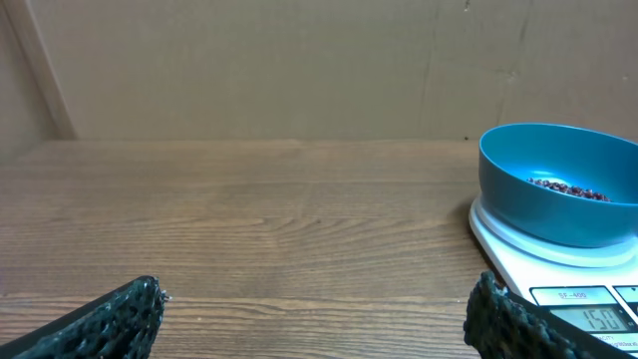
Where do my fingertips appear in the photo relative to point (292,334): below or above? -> above
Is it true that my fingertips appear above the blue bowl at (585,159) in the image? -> no
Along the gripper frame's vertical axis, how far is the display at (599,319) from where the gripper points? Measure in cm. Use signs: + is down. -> 14.2
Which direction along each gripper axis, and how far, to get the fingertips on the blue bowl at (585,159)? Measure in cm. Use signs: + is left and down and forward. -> (-30.7, 6.8, 27.4)
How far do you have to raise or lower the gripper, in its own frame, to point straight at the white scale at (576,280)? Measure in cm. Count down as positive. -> 13.4
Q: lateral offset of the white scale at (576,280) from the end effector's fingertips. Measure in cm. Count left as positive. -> -23.0
